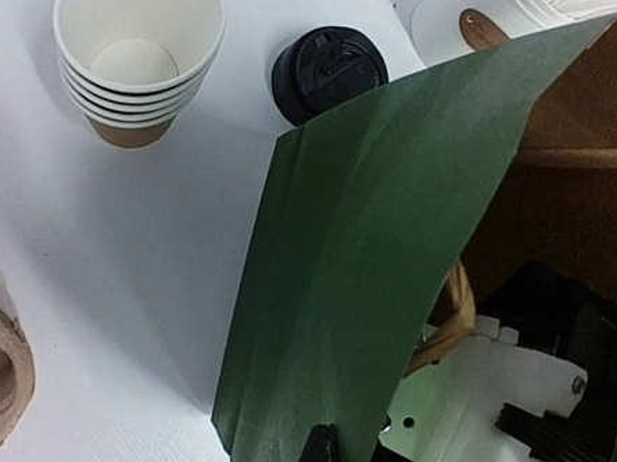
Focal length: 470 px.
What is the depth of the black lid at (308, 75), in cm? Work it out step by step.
Real span ≈ 9.1 cm
Edge pixels: (273, 93), (373, 44)
Span in the image = √((373 − 273)² + (93 − 44)²) = 111 px
Depth = focal length × real span / span in the image = 470 × 9.1 / 111 = 38.5 cm
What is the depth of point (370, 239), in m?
0.099
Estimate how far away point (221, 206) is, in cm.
34.4
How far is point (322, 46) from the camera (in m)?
0.355
